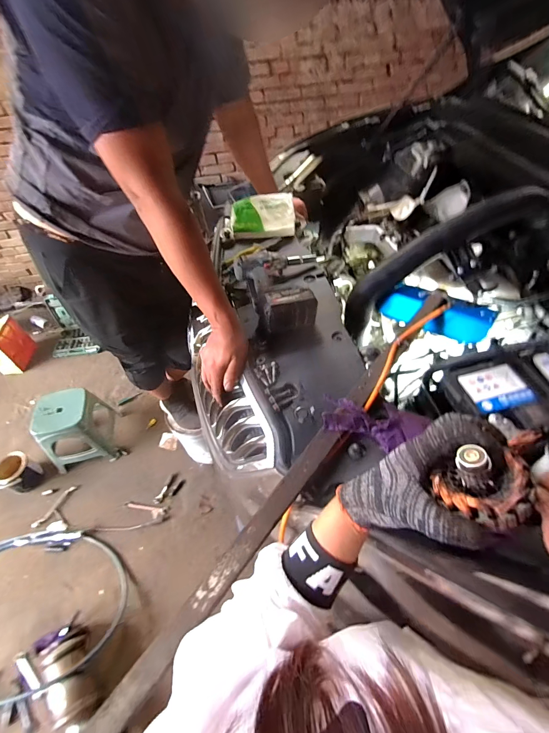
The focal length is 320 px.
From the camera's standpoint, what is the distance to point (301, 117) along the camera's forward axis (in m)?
2.112

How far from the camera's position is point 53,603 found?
1.318m

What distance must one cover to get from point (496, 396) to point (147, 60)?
0.758m

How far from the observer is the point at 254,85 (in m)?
1.946

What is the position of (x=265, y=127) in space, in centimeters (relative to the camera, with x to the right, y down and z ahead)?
(-5.6, -156.1, 211.9)

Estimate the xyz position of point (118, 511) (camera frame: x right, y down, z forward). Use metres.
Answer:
(-0.725, 0.673, 1.501)

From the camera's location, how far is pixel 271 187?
37.50 inches

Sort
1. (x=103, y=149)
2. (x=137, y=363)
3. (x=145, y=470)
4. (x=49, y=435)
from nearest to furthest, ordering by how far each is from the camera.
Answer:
(x=103, y=149)
(x=137, y=363)
(x=49, y=435)
(x=145, y=470)

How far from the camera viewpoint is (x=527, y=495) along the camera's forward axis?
0.258m

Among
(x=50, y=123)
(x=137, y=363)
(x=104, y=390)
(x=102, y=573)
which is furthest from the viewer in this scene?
(x=104, y=390)

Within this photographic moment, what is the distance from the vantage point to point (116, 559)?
141.1 cm

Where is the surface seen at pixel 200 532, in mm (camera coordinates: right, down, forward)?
(-340, 760, 1484)

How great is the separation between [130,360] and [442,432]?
101.7 cm

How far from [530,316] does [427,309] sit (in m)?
0.348

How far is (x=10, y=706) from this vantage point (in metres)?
1.120

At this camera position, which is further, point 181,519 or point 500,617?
point 181,519

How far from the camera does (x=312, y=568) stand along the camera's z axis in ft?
1.132

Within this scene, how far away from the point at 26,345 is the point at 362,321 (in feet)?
7.863

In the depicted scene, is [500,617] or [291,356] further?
[291,356]

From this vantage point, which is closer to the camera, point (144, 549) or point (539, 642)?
point (539, 642)

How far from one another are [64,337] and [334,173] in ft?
6.878

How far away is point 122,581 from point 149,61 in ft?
5.539

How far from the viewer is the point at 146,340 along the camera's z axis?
0.966m
